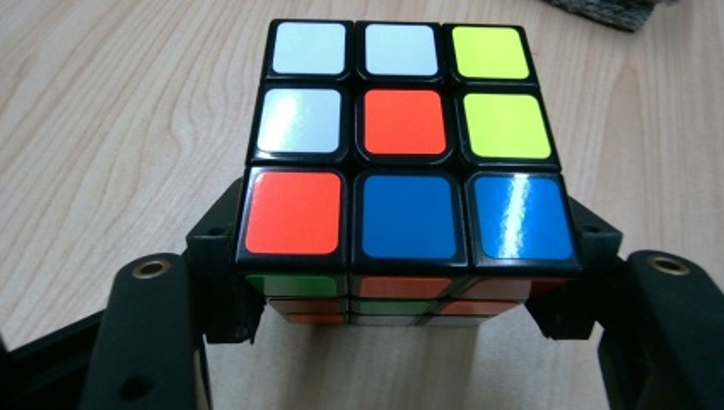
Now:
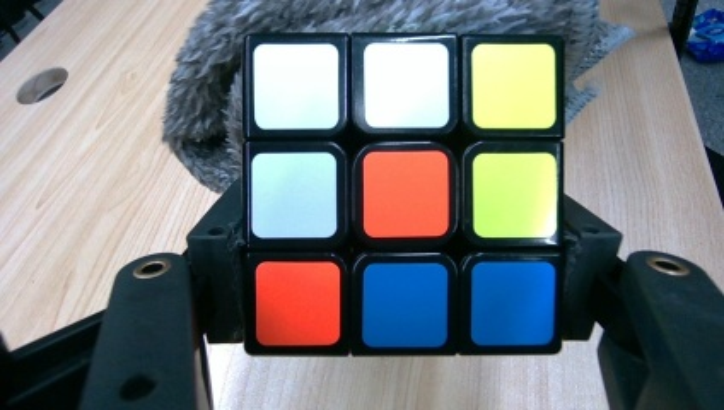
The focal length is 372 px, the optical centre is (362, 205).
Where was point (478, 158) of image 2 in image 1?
moved
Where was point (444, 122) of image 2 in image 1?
moved
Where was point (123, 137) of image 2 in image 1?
out of view
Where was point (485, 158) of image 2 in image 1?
moved
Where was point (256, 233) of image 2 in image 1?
moved
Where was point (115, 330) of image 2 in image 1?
on the gripper
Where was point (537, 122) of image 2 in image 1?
moved
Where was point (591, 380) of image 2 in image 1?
out of view
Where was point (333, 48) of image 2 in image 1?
moved
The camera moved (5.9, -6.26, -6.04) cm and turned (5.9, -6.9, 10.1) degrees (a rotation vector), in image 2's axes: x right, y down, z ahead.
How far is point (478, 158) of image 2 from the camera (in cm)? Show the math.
Match in image 1: it moved, so can't triangulate
Depth ~ 7.3 cm
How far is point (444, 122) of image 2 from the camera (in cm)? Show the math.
Match in image 1: it moved, so can't triangulate
Depth ~ 7.3 cm
